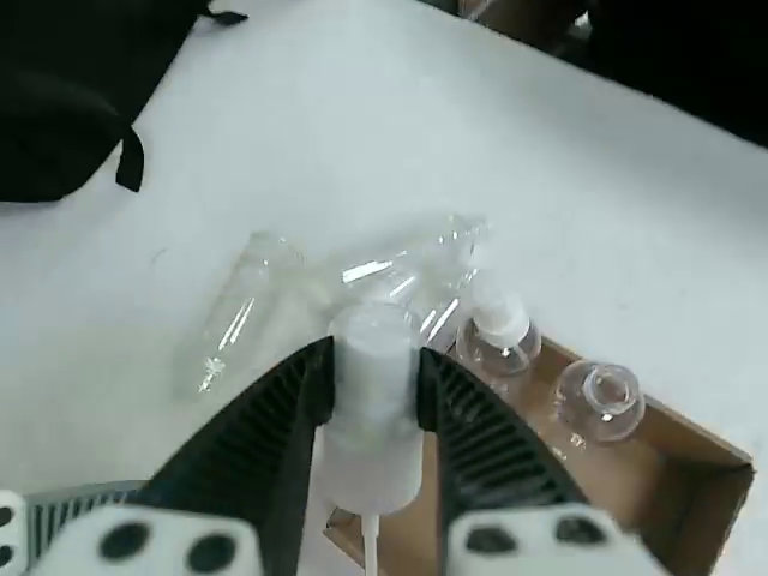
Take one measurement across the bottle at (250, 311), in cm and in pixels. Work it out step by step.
Actual span ≈ 12.6 cm
Endpoints: (201, 393), (289, 246)
Apparent span = √((289 − 201)² + (393 − 246)²) = 171 px
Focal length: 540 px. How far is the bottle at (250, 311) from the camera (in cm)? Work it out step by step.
Depth = focal length × actual span / apparent span = 540 × 12.6 / 171 = 39.8 cm
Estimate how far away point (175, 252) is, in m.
0.435
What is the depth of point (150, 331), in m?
0.404
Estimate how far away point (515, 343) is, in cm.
26.0
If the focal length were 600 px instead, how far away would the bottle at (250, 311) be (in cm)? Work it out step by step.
Depth = focal length × actual span / apparent span = 600 × 12.6 / 171 = 44.2 cm
